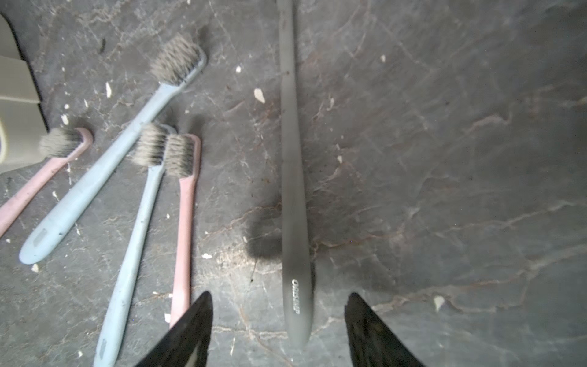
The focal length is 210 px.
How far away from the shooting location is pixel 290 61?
0.091 meters

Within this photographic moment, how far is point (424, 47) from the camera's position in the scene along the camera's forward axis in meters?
0.081

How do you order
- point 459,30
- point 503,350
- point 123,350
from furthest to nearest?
point 123,350 → point 503,350 → point 459,30

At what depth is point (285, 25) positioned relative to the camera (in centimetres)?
8.9

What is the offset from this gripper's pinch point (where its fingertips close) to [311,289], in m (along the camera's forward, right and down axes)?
(0.017, 0.015, 0.003)

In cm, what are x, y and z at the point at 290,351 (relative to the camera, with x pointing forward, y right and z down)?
(12.3, 0.5, 9.3)

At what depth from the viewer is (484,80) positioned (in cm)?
8.0

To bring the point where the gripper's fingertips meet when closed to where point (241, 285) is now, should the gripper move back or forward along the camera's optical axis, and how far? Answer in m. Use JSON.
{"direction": "forward", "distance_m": 0.025}

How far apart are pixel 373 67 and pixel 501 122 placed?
54 mm

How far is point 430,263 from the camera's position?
3.82 inches

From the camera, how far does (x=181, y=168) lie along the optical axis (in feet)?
0.321

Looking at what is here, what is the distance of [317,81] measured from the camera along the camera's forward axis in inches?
3.58

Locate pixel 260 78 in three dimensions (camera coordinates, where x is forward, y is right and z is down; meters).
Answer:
(0.095, -0.011, -0.046)

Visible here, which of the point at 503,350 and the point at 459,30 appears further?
the point at 503,350

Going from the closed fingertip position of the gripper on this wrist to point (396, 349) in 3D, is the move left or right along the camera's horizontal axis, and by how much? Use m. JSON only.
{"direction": "right", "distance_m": 0.034}

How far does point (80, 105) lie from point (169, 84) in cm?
6.7

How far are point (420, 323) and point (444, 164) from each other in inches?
2.95

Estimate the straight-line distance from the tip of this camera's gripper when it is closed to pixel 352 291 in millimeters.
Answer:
38

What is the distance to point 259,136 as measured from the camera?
0.331 ft

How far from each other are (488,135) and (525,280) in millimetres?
63

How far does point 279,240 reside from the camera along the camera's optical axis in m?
0.110

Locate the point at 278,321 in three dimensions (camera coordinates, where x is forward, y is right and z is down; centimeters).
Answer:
(12.0, -0.2, 7.5)

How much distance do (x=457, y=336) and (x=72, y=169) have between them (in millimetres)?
233

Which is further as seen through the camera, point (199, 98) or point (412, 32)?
point (199, 98)

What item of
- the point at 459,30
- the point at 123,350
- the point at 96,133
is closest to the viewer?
the point at 459,30

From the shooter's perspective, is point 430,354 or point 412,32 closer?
point 412,32

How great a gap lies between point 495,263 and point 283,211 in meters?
0.098
